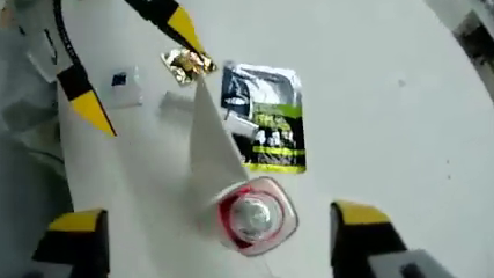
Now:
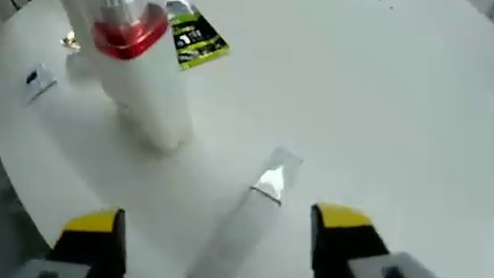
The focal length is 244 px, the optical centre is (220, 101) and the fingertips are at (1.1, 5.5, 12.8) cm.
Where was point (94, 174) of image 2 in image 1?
[148, 221]
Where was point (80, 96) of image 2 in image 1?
[161, 138]
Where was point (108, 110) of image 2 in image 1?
[180, 168]
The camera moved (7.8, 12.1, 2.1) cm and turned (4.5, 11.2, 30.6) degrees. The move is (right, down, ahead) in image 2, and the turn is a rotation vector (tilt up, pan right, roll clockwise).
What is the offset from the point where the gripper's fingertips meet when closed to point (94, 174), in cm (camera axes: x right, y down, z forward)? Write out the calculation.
In image 1: (148, 221)
Lens distortion: too large to triangulate
Depth ≈ 19.7 cm
Right of the camera ≈ -11.6 cm
Down from the camera ≈ 6.8 cm
Offset = (right, down, depth) - fingertips = (-11.6, 6.8, 19.7) - (1.1, 5.5, 12.8) = (-12.7, 1.3, 6.9) cm
Is that point where the fingertips would close? no
